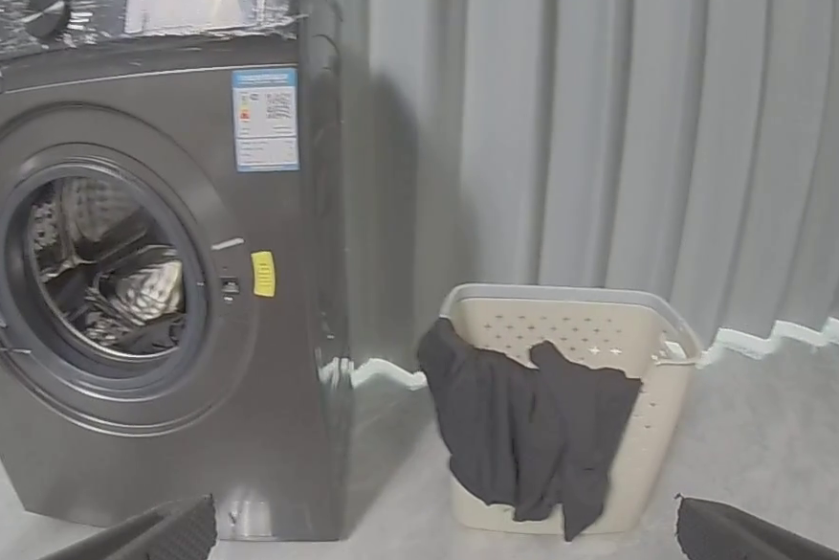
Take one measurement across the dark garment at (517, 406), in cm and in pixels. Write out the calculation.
Real span: about 23.2 cm
Endpoints: (483, 499), (542, 343)
Span in pixels = sqrt((542 - 483)^2 + (499 - 343)^2) = 167 px
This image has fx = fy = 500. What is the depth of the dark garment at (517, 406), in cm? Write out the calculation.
Depth = focal length * real span / span in pixels = 500 * 23.2 / 167 = 69.5 cm
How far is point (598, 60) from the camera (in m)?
1.045
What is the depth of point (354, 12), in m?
0.986
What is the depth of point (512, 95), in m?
1.065
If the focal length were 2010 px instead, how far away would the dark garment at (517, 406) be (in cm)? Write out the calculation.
Depth = focal length * real span / span in pixels = 2010 * 23.2 / 167 = 279.2 cm
